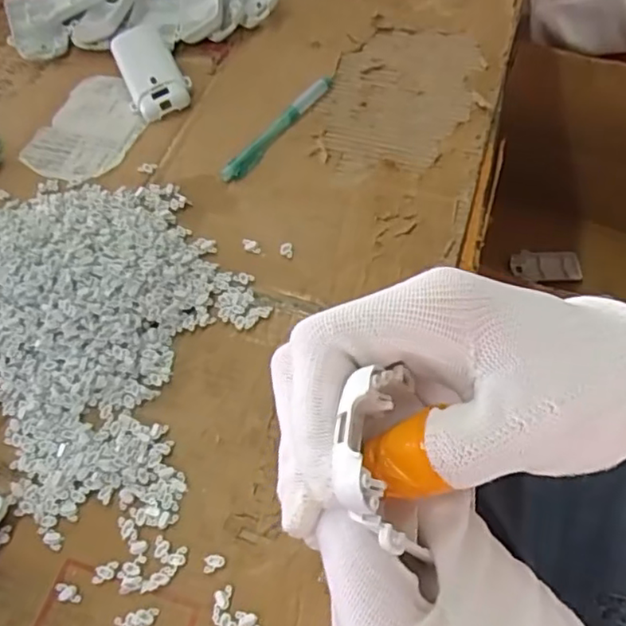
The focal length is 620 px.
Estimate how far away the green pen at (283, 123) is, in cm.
48.5
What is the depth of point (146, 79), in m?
0.511
